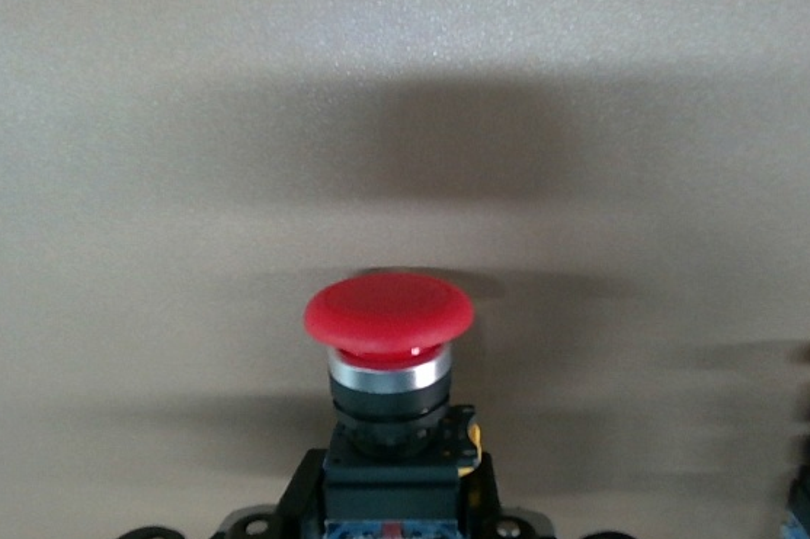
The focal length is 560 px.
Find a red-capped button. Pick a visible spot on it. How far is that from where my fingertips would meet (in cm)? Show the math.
Where the fingertips would meet: pixel (401, 485), depth ~ 16.4 cm
Red-capped button: pixel (384, 318), depth ~ 12.6 cm
Forward = object depth - fingertip depth = 12.6 - 16.4 = -3.8 cm
Right of the fingertips ~ -0.1 cm
Down from the fingertips ~ -5.1 cm
Straight-line distance = sqrt(forward**2 + right**2 + down**2) = sqrt((-3.8)**2 + (-0.1)**2 + (-5.1)**2) = 6.4 cm
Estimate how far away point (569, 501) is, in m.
0.172
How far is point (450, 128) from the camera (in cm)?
14.2
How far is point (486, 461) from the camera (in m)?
0.149
